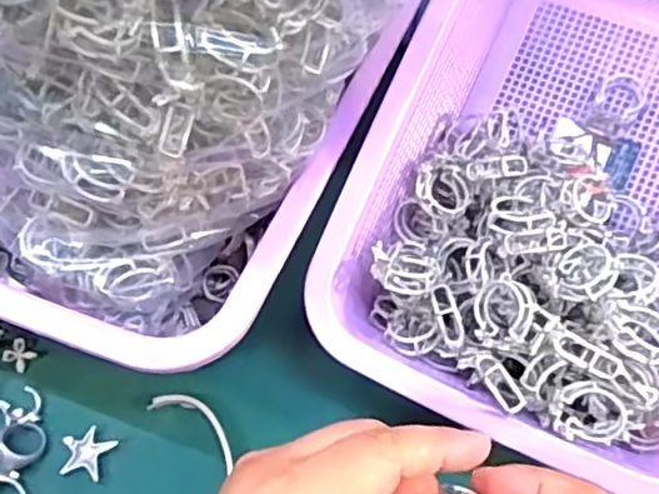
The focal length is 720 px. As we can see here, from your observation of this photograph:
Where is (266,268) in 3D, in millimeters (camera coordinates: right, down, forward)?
(-26, 9, 304)

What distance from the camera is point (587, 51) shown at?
39.5 centimetres

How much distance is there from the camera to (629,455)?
30.6 cm

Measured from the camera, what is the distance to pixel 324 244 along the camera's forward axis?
12.88 inches

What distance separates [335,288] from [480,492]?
111 mm

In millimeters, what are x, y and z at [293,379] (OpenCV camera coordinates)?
(-18, 66, 360)

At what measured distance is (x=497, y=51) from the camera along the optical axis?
398 mm

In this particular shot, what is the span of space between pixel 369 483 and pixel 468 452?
0.039 meters

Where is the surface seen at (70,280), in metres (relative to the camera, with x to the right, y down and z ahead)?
(-0.113, 0.015, 0.314)

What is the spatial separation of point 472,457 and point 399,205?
0.498 feet

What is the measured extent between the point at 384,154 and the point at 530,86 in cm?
11.6

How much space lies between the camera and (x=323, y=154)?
1.099ft

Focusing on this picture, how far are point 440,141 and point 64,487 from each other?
0.247 m

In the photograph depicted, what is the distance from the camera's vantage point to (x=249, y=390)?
1.161ft

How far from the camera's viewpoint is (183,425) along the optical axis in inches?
13.43

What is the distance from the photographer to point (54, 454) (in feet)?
1.083

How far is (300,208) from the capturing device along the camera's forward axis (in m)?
0.321
